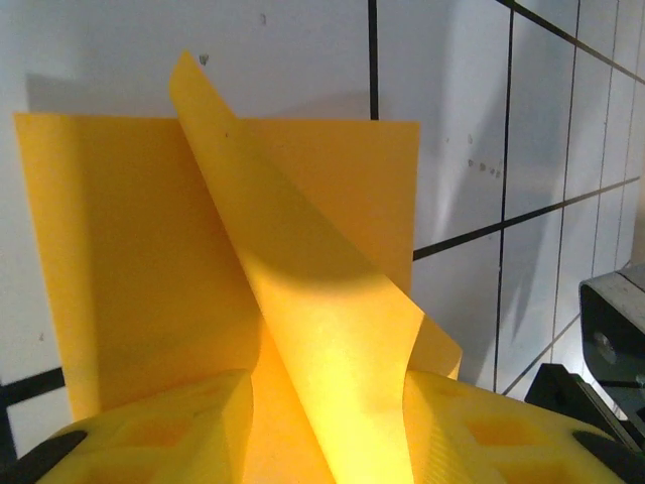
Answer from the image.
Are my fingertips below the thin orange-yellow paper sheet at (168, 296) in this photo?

yes

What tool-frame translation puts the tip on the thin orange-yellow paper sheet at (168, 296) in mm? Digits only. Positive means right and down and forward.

-33, -26, 0

